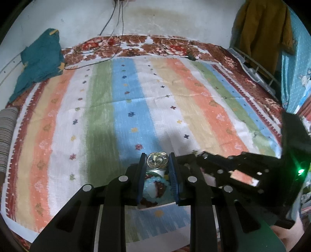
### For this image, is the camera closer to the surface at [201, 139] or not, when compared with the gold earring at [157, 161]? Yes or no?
no

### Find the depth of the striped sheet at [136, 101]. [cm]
39.9 cm

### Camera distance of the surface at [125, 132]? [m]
0.322 m

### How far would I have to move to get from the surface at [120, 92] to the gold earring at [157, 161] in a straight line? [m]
0.370 m

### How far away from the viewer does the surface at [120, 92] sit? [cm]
41.7 cm

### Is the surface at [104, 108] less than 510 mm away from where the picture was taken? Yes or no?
yes

